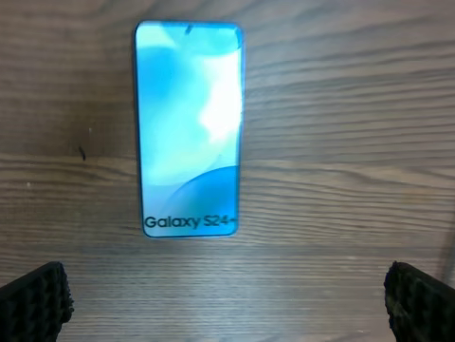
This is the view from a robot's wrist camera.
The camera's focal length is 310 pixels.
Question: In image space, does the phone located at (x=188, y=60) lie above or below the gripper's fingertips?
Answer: above

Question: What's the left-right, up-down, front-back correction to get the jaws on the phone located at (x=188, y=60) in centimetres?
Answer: 2.2 cm left, 4.7 cm up, 16.0 cm forward

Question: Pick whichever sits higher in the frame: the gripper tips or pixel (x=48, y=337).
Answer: the gripper tips

